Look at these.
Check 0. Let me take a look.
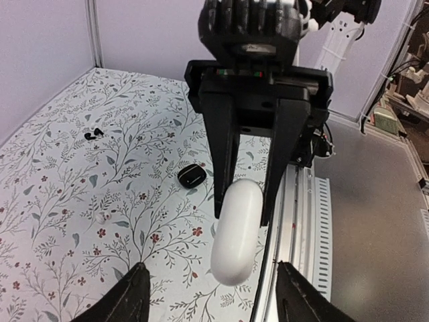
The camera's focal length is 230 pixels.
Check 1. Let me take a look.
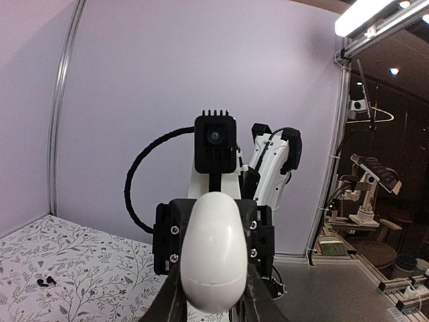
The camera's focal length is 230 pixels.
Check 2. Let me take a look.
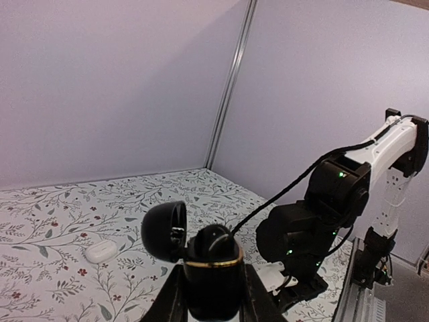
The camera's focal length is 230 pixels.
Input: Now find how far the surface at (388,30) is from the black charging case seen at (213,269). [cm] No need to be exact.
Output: 96 cm
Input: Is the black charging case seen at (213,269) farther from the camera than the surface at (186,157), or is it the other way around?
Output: The surface at (186,157)
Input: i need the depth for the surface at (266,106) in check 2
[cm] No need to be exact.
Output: 92 cm
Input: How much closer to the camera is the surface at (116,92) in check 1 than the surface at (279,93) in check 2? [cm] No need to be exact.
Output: 15 cm
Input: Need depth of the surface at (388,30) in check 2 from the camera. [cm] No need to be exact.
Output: 57 cm
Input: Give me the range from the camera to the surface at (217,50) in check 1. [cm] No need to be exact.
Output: 69 cm
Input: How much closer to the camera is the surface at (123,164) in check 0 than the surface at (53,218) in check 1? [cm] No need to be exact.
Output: 25 cm
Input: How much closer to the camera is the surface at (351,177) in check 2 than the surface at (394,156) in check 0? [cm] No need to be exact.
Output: 34 cm
